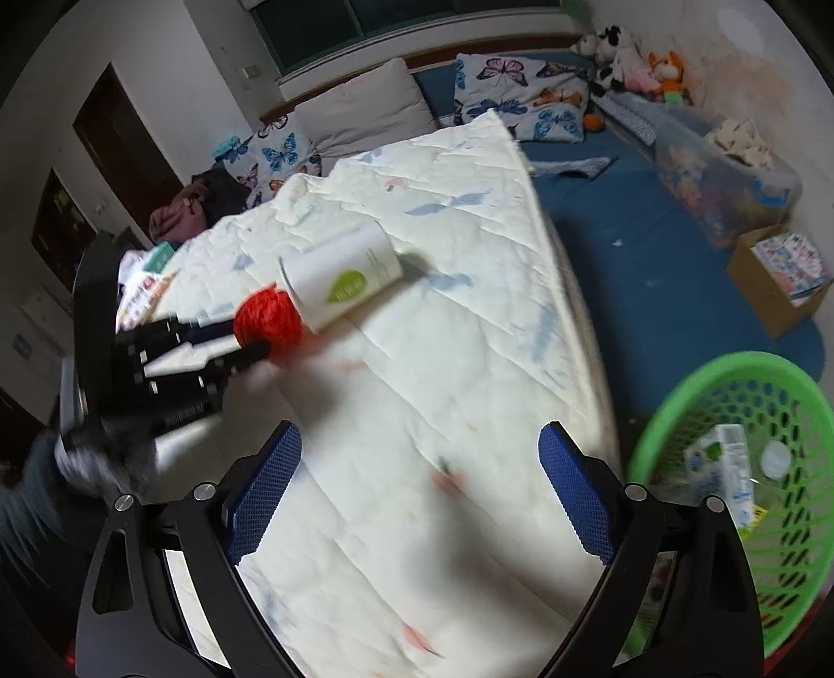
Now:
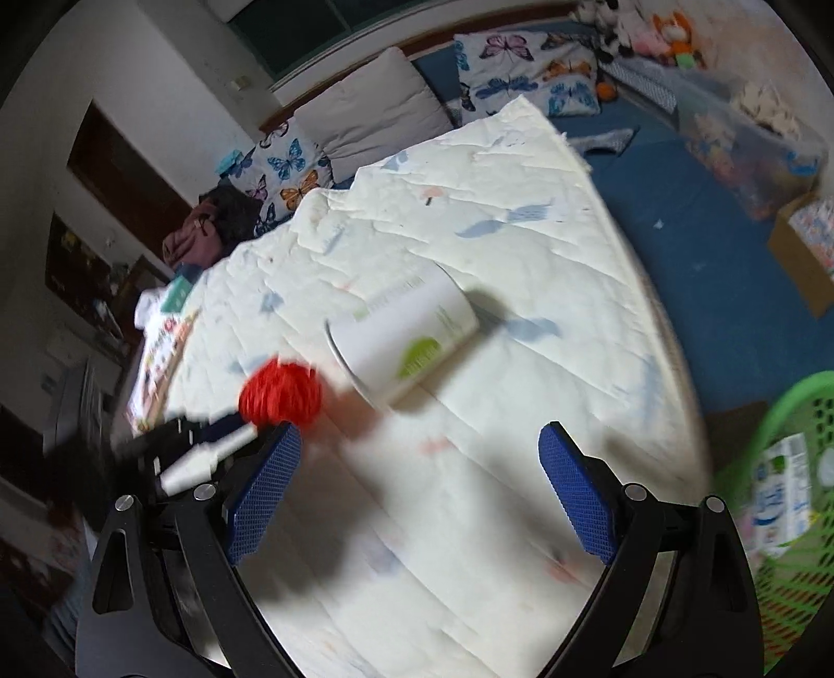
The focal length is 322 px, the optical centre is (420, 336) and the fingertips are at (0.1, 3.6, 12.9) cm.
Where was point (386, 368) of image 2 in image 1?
[319, 290]
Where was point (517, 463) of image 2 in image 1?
[417, 382]
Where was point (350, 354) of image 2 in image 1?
[295, 277]
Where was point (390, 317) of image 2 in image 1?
[329, 252]
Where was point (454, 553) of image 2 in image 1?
[353, 459]
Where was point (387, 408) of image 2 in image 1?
[318, 333]
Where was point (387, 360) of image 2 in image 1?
[321, 284]
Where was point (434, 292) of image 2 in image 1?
[368, 238]
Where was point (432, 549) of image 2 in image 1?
[335, 455]
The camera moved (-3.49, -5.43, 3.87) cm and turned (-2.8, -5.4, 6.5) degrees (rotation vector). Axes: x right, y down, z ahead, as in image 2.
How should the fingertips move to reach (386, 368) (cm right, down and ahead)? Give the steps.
Same point in image 1: (319, 290)
Lens distortion: small
Corrected for the turn = (319, 290) rotated by (2.8, 5.4, -6.5) degrees = (346, 285)
Parallax in y = 285 − 368 = -83 px
Pixels from centre = 285 − 336 = -51 px
Depth = (focal length × move down − pixels from centre × move ahead) ÷ parallax = (322 × (-5.43) − (-51) × 3.87) ÷ (-83) = (-1748.46 − (-197.37)) ÷ (-83) = -1551.09 ÷ (-83) = 18.7 cm
Right of the camera = (x − centre x) × depth ÷ focal length = (386 − 420) × 18.7 ÷ 322 = -2.0 cm
Down from the camera = (y − centre y) × depth ÷ focal length = (368 − 336) × 18.7 ÷ 322 = 1.9 cm
From the fingertips = (right, down, depth) − fingertips = (-2.0, 1.9, 18.7) − (0.1, 3.6, 12.9) = (-2.1, -1.7, 5.8) cm
Would the fingertips close on that exact spot? no
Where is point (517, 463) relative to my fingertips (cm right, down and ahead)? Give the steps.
Same point in image 1: (417, 382)
Lens distortion: too large to triangulate
Depth ≈ 16.6 cm
Right of the camera ≈ 5.5 cm
Down from the camera ≈ 7.2 cm
From the fingertips = (right, down, depth) − fingertips = (5.5, 7.2, 16.6) − (0.1, 3.6, 12.9) = (5.4, 3.6, 3.7) cm
Would the fingertips close on that exact spot? no
